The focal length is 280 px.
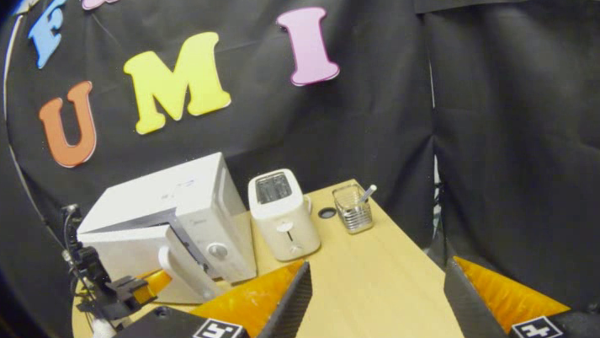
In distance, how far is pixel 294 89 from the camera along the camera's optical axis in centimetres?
86.6

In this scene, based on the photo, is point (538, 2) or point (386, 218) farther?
point (386, 218)

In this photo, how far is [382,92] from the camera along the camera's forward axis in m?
0.899

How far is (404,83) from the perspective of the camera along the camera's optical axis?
2.838 feet

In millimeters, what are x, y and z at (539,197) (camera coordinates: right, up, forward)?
(660, -102, 526)

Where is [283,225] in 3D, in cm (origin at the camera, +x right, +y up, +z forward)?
(-4.0, -13.7, 57.1)

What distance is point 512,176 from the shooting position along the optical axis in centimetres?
61.8

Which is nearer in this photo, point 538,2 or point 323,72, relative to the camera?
point 538,2

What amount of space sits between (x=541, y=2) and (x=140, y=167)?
127.9 cm

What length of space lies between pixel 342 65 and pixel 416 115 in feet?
1.202

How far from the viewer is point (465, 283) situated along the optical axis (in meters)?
0.096

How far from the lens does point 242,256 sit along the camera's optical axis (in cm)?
54.7

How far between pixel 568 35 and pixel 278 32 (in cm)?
84.0

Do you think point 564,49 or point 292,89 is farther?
point 292,89

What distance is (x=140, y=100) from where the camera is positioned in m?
0.789

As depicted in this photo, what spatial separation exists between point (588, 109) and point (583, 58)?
129mm

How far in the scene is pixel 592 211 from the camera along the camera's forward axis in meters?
0.344
